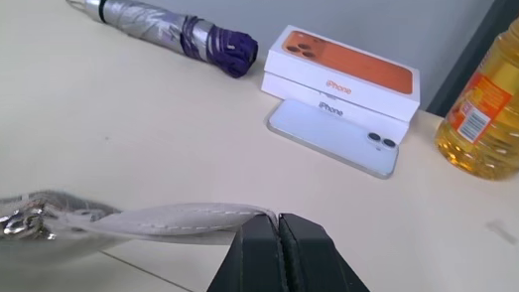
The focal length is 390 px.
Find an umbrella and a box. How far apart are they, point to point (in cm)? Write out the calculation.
Umbrella: at (161, 23), depth ≈ 51.6 cm
Box: at (345, 70), depth ≈ 47.2 cm
Gap in the image plane ≈ 24.3 cm
Depth gap = 51.6 - 47.2 = 4.4 cm
Total distance = √(gap in the image plane² + depth gap²) = √(24.3² + 4.4²) = 24.7 cm
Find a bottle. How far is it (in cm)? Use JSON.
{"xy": [503, 99], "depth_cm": 40.9}
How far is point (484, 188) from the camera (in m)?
0.454
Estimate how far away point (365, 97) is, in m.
0.465
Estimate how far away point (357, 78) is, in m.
0.461
